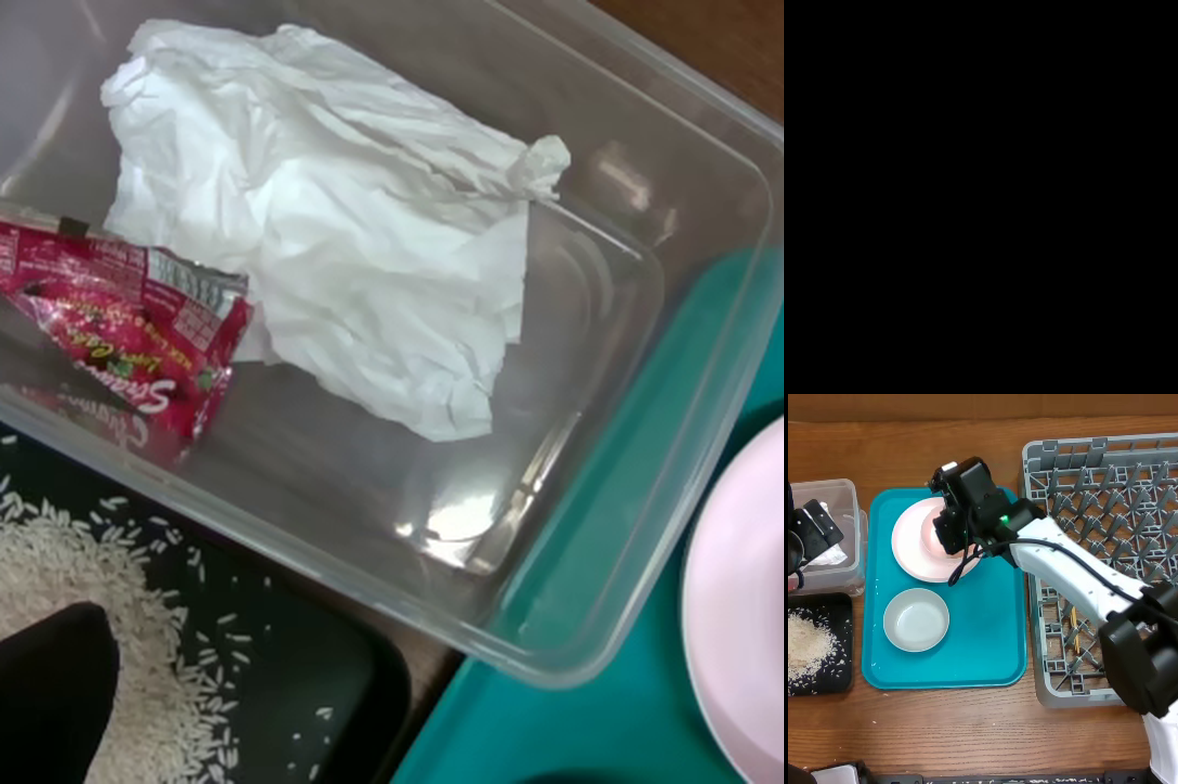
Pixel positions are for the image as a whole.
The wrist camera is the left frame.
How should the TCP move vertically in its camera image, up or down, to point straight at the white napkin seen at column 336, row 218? Up.
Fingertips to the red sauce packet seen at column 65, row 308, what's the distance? 0.225 m.
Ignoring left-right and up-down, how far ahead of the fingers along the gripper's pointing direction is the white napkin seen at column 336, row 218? 0.204 m.
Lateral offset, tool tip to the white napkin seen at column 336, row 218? Left 0.046 m.
